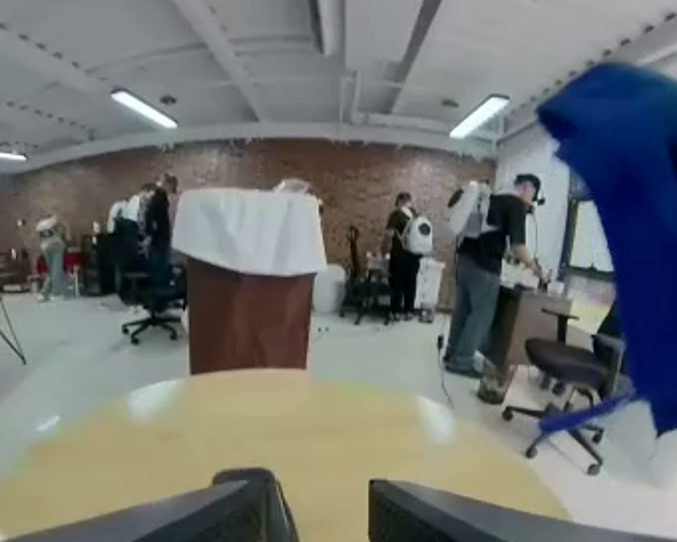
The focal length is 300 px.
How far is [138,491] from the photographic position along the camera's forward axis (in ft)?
0.654

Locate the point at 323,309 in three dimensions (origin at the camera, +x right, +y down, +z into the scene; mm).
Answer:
(-182, 473, 3686)

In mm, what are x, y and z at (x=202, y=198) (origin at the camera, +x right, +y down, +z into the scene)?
(-366, -209, 785)

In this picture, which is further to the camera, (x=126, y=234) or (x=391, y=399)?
(x=126, y=234)

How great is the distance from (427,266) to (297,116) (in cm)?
267.6

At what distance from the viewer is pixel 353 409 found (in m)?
0.387

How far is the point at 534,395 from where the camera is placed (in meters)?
1.916

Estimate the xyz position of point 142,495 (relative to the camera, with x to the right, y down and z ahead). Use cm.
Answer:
(-18.5, 20.3, 19.6)

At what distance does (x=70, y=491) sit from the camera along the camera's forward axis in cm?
17.4

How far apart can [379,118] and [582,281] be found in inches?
120.76

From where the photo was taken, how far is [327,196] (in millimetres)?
4209

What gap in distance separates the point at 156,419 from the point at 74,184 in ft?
18.592

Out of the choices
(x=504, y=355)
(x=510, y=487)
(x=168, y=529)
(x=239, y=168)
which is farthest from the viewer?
(x=239, y=168)

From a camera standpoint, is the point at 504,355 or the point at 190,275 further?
the point at 504,355

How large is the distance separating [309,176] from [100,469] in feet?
13.958

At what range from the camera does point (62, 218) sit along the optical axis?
3936 millimetres

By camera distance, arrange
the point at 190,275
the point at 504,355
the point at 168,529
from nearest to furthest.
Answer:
the point at 168,529 < the point at 190,275 < the point at 504,355

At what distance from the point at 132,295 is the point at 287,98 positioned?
2.946 metres

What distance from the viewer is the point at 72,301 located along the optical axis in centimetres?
334.9

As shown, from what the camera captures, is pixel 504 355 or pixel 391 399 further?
pixel 504 355

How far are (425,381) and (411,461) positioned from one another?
1.961m

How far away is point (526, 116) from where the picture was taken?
3.317 metres

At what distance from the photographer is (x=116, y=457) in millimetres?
234
